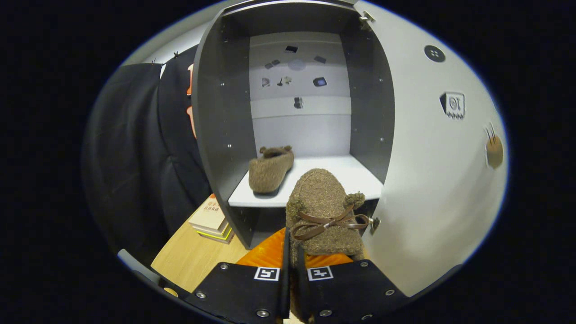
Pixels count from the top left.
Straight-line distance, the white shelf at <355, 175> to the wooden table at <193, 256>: 0.66 metres.
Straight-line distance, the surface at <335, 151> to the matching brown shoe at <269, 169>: 0.32 metres.
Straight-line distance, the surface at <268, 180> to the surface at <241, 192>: 0.09 metres.
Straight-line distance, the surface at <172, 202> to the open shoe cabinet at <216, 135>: 0.93 metres.
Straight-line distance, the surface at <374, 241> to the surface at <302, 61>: 0.63 metres.
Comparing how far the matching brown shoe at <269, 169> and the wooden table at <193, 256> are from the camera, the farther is the wooden table.
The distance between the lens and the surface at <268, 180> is 0.26 metres.
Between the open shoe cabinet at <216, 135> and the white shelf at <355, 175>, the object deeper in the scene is the white shelf.
